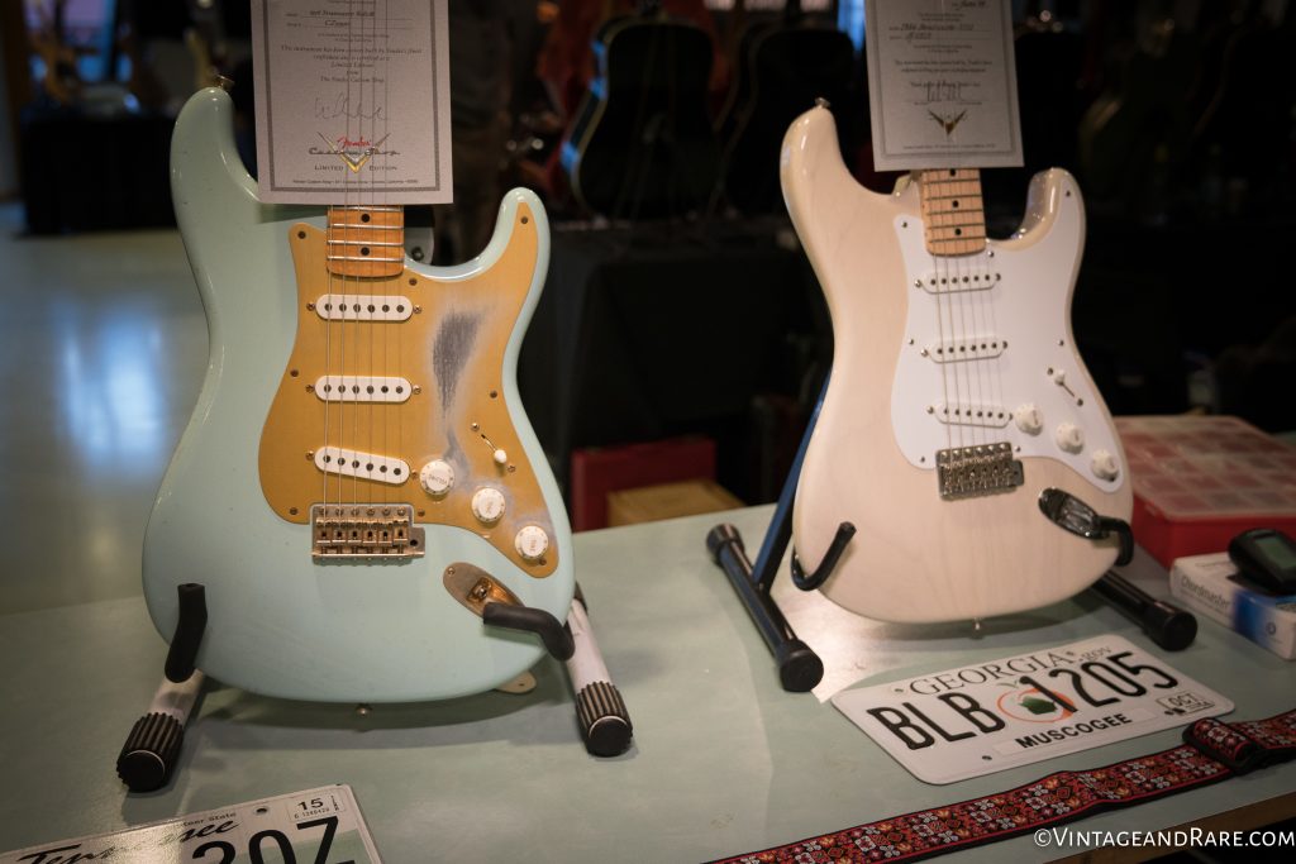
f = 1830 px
Query: Give me the depth of the blue guitar stand tube located at [766, 571]. In m, please.
Result: 1.63 m.
Query: Give me the depth of the tremolo bridge located at [365, 531]. In m, please.
Result: 1.41 m.
Query: Give me the depth of the georgia license plate located at [1027, 709]. In m, please.
Result: 1.48 m.
Query: Give me the depth of the guitar string located at [991, 323]. In m, please.
Result: 1.55 m.
Query: Give me the depth of the point at [18, 702]. In m, please.
Result: 1.48 m.
